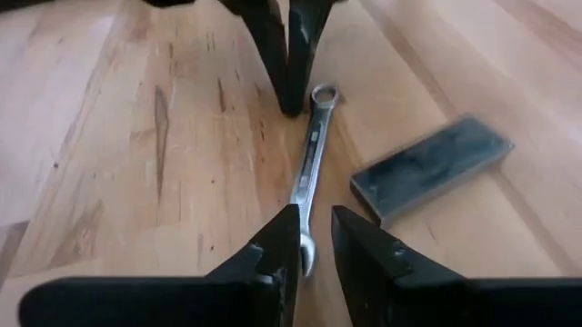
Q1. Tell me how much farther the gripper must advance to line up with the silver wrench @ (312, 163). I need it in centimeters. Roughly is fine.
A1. The silver wrench @ (312, 163): 4 cm.

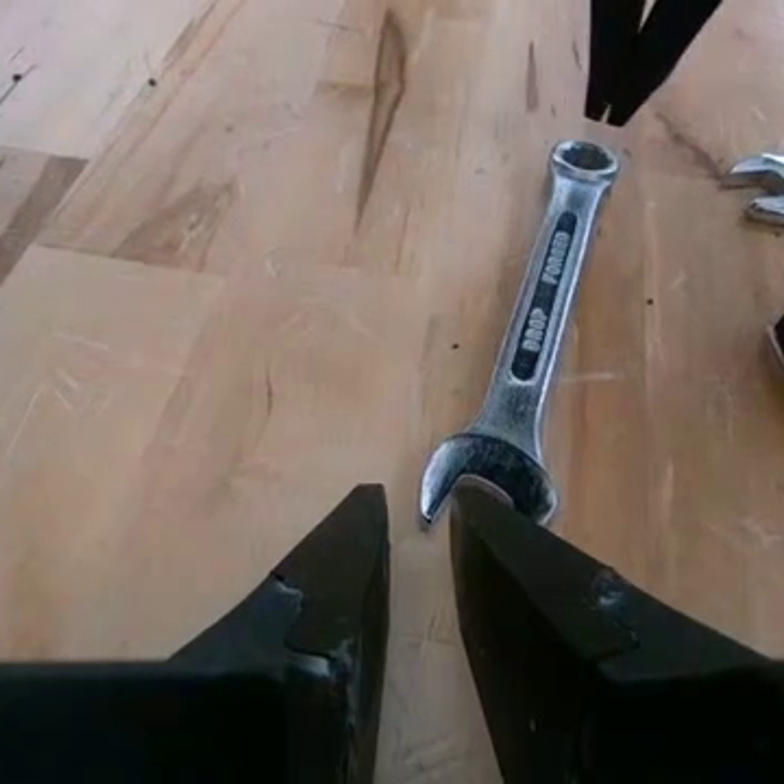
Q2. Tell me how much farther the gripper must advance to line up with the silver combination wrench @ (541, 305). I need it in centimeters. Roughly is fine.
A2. The silver combination wrench @ (541, 305): 5 cm.

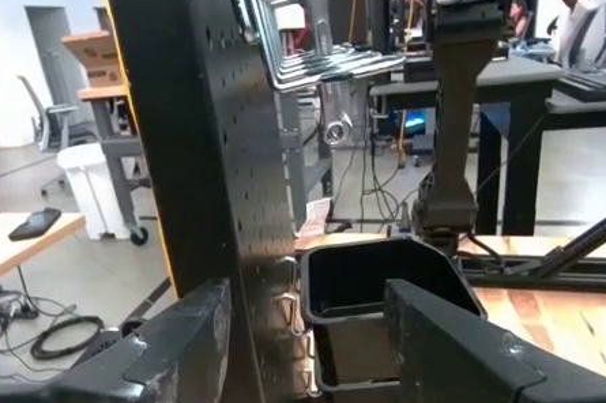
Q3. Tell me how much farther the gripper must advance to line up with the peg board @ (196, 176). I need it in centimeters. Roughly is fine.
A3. The peg board @ (196, 176): 6 cm.

